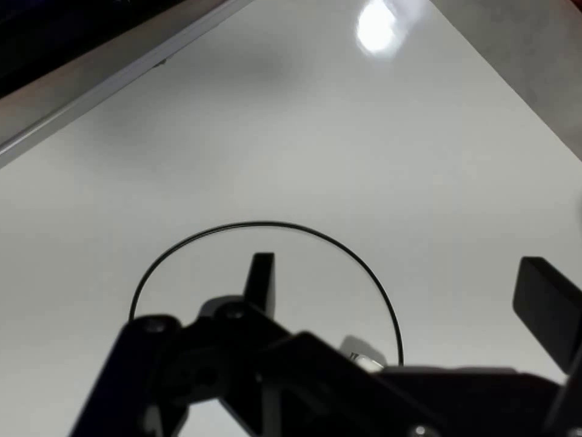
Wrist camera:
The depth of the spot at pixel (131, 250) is 41.0 cm.
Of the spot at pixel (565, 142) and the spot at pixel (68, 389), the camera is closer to the spot at pixel (68, 389).
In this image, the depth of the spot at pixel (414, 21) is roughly 50.4 cm.
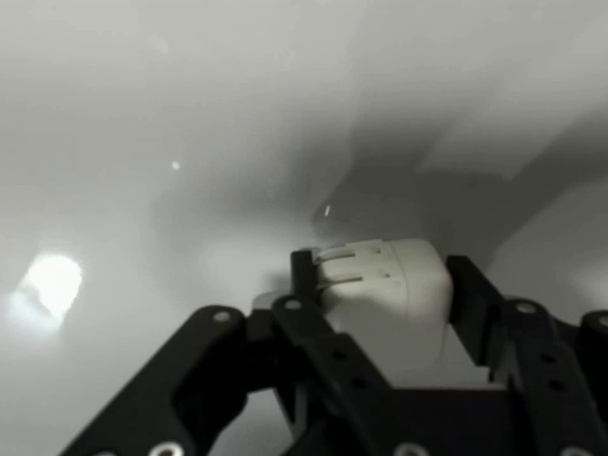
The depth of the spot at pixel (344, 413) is 7.9 cm.
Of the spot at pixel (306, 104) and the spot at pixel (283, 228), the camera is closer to the spot at pixel (306, 104).
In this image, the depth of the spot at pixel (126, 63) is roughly 13.6 cm.
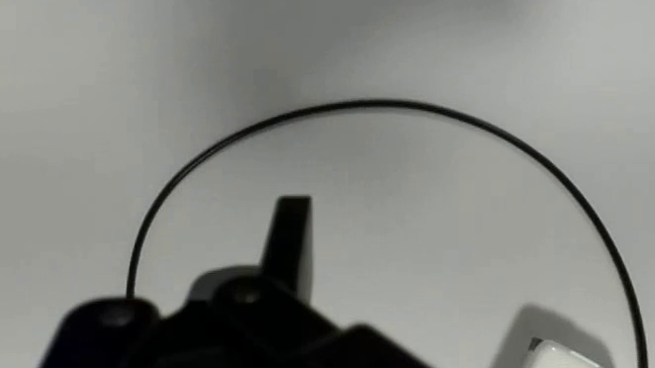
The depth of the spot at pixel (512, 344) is 34.7 cm.
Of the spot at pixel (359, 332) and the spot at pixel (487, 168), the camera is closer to the spot at pixel (359, 332).
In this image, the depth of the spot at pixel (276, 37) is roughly 39.2 cm.
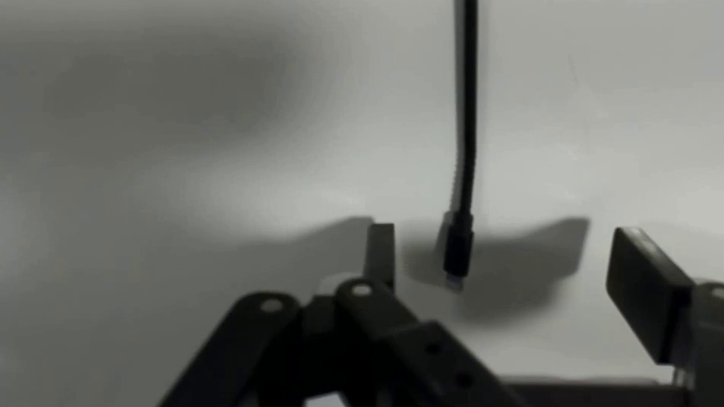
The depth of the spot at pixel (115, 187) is 16.9 cm.
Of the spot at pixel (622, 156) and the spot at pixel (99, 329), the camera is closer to the spot at pixel (622, 156).
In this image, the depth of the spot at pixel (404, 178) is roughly 16.8 cm.
